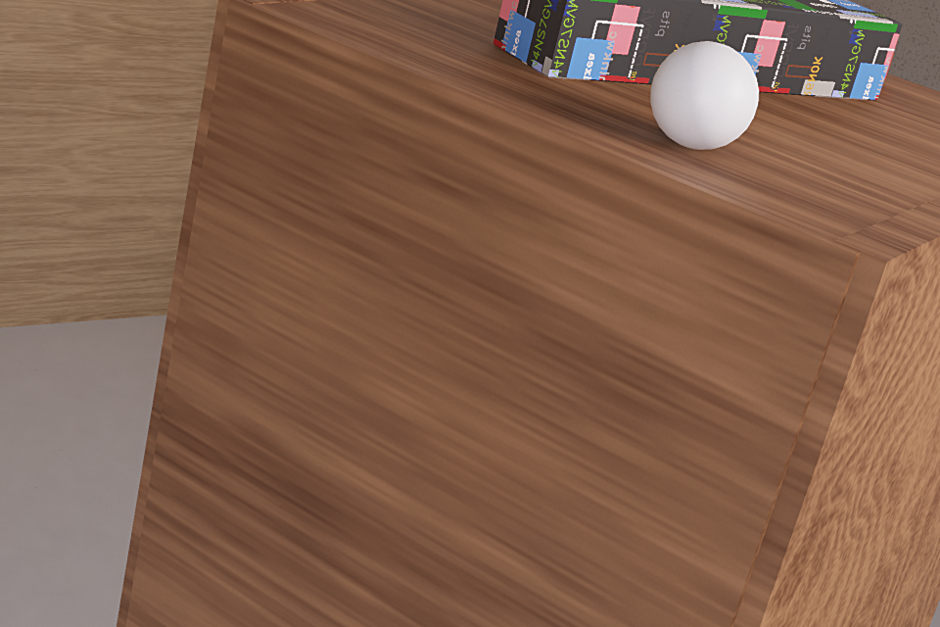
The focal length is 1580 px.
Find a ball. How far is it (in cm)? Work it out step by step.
Pixel: (704, 95)
Edge pixels: (650, 95), (758, 95)
Size in the image = 758 - 650 = 108 px
Real size ≈ 3.8 cm
Depth = focal length * real size / size in the image = 1580 * 3.8 / 108 = 55.6 cm
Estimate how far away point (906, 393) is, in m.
0.588
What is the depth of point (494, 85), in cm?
59.3
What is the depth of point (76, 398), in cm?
324.7
